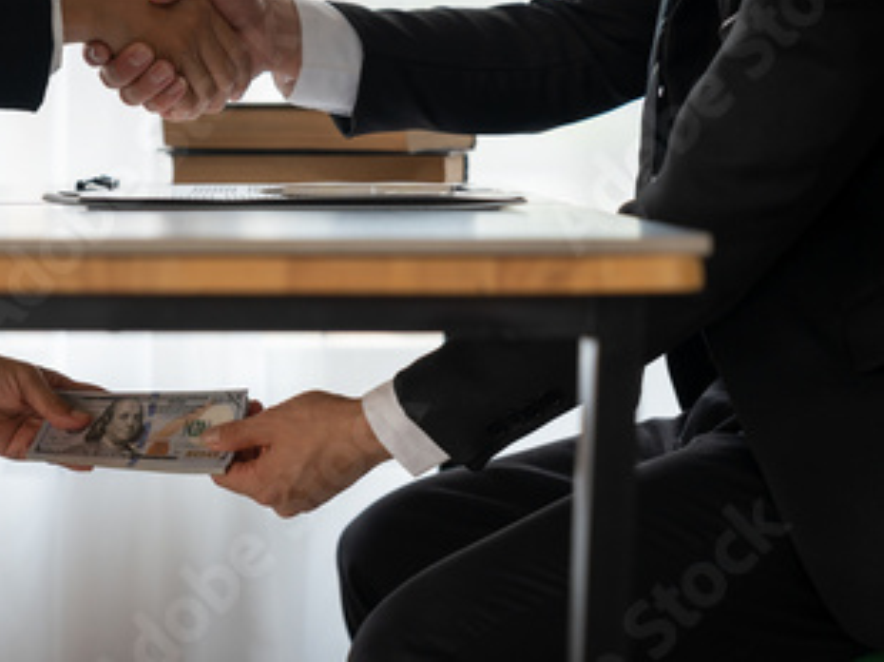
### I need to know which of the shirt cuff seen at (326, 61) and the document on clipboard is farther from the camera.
The shirt cuff.

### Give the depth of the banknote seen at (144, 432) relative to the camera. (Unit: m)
1.56 meters.

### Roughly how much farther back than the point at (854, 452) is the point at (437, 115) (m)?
0.50 meters.

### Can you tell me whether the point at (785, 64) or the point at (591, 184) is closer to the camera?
The point at (785, 64).

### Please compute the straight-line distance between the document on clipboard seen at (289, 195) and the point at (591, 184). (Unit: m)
0.97 meters.

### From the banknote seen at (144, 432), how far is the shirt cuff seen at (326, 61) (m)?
0.45 meters.

